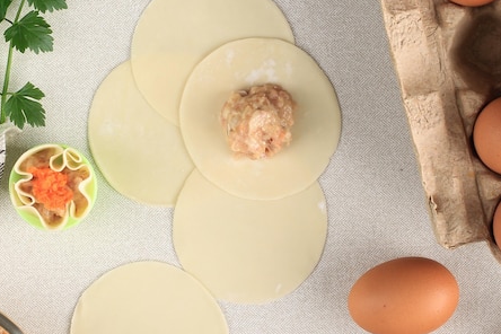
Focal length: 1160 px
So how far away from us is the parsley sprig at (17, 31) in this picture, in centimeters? 61 centimeters
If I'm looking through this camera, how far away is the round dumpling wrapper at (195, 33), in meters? 0.63 meters
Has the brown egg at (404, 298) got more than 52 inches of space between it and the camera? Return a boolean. False
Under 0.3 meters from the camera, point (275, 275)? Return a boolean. False
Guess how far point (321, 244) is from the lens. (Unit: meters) 0.63 meters
